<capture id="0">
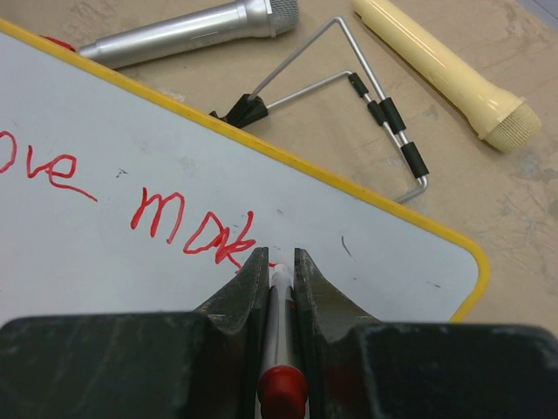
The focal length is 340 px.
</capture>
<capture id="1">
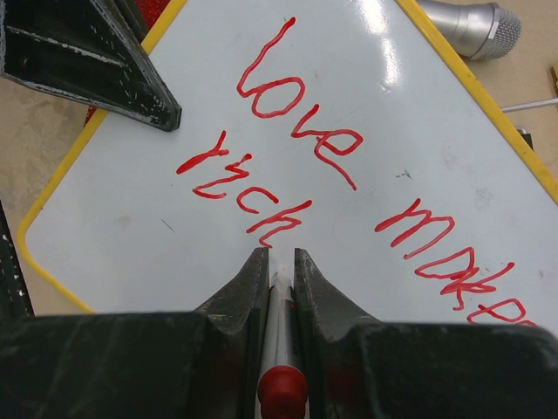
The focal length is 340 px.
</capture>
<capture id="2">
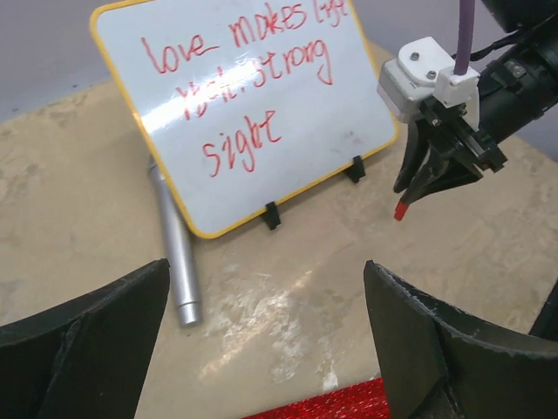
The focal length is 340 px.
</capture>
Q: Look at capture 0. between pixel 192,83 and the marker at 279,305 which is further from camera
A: pixel 192,83
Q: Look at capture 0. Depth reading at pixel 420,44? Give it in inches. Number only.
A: 13.5
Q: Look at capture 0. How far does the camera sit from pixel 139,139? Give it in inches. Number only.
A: 7.4
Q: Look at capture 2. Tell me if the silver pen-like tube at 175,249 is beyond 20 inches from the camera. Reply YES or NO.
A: NO.
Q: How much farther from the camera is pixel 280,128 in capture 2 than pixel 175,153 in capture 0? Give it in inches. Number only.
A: 10.0
